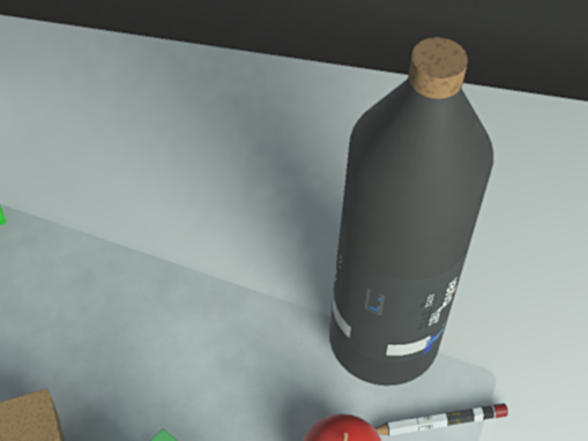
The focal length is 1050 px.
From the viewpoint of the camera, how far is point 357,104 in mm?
962

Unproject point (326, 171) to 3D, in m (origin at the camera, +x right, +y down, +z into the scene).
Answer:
(0.028, -0.043, 0.916)

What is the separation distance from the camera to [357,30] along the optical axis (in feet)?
3.748

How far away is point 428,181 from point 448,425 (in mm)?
250

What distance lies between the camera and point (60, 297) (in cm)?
83.7

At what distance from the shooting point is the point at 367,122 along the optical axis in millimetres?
619

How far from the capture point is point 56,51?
989 mm

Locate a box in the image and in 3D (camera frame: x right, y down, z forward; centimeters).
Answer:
(12,440), at (-19.2, 15.0, 71.7)

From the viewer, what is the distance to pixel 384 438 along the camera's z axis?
77.3 cm

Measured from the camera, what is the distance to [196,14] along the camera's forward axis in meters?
1.165

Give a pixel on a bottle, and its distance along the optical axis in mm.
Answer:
(408,218), 617 mm

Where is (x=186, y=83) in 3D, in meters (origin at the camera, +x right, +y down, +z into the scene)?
(-0.098, -0.125, 0.970)

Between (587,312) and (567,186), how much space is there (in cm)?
12.7

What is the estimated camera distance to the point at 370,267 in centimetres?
67.5
